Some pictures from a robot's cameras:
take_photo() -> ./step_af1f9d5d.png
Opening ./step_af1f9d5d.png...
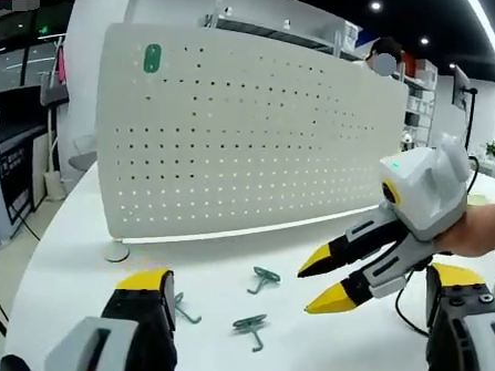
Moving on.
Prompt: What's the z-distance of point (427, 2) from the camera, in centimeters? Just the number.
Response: 175.1

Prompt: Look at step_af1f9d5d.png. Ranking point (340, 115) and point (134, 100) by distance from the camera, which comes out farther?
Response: point (340, 115)

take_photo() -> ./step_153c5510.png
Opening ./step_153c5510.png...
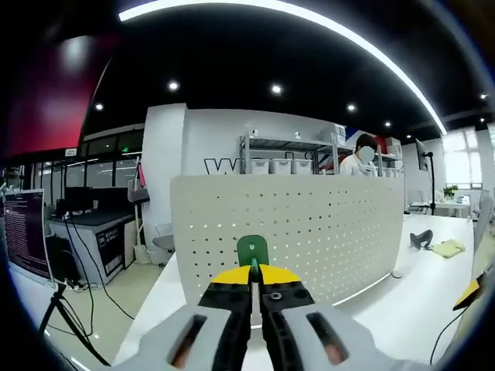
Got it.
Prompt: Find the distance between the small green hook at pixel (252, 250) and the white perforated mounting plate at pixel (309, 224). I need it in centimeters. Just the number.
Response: 22.7

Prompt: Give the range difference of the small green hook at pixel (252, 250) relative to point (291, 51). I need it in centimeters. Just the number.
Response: -151.8

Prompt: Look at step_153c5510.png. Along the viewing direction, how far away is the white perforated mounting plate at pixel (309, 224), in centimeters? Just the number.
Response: 31.7

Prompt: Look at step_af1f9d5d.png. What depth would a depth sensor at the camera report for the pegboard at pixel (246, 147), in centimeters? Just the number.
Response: 40.6

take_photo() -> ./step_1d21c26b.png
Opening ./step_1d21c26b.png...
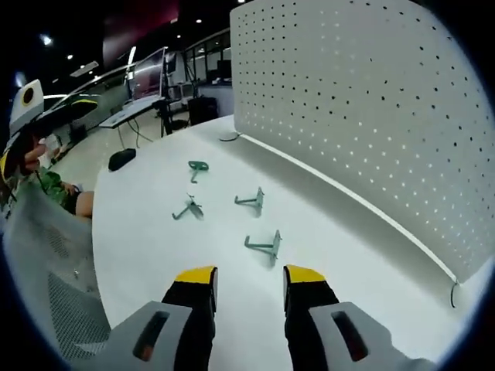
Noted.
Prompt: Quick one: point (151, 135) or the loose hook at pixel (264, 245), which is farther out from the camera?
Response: point (151, 135)

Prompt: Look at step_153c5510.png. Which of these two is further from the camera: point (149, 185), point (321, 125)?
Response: point (321, 125)

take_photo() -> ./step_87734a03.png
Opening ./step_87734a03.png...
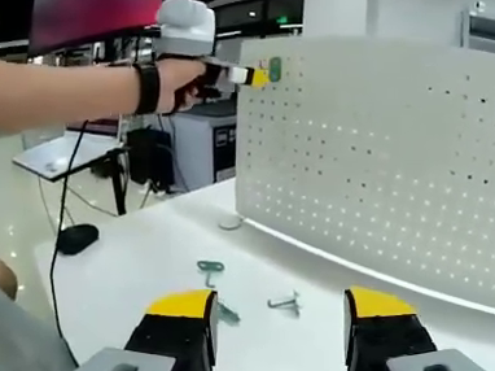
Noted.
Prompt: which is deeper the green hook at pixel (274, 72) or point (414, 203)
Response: green hook at pixel (274, 72)

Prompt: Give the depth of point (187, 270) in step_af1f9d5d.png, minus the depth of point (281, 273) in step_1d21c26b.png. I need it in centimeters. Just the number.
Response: 18.9

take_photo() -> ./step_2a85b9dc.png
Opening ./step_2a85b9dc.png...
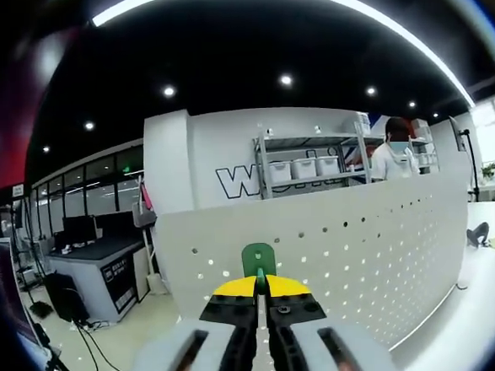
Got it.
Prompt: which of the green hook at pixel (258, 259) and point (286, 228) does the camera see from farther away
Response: point (286, 228)

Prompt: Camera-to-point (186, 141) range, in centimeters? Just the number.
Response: 234.8

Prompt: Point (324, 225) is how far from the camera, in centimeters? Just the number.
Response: 16.3

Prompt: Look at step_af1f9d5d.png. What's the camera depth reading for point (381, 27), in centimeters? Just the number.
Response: 289.5

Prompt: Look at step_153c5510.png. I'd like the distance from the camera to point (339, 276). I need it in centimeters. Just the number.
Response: 33.9

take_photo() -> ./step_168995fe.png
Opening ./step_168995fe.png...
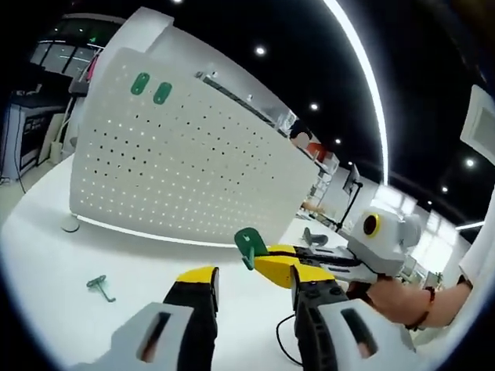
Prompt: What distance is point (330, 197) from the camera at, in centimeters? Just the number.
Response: 504.3

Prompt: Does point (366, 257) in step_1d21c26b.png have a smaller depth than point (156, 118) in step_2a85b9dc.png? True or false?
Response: True.

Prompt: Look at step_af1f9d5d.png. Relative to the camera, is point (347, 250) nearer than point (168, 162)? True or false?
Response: True.

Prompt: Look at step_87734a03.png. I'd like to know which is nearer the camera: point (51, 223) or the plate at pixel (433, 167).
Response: plate at pixel (433, 167)

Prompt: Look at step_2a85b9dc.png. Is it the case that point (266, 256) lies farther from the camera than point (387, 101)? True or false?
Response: False.

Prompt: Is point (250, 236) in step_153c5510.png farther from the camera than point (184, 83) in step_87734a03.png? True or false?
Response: False.

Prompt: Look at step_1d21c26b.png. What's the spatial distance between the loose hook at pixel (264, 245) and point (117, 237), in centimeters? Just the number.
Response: 23.0

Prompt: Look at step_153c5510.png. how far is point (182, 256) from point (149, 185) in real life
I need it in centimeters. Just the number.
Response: 238.0

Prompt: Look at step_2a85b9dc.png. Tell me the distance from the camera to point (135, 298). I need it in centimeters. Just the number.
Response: 156.0

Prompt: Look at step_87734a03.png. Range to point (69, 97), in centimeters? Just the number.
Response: 22.2

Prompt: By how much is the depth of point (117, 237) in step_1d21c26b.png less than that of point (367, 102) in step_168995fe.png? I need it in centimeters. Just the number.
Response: 190.2

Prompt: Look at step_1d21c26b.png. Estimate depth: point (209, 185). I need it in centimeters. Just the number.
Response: 28.1

